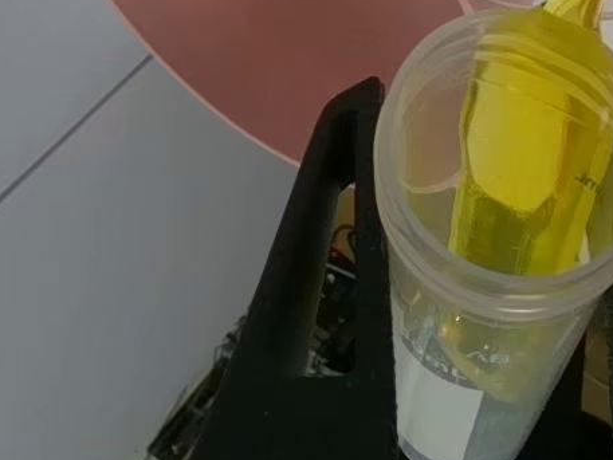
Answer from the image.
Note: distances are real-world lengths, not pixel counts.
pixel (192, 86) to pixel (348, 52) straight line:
54 millimeters
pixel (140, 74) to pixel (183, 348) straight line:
303 millimeters
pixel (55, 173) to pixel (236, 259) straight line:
275 millimeters
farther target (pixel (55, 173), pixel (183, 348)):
Pixel (183, 348)
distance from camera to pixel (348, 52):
297 millimeters
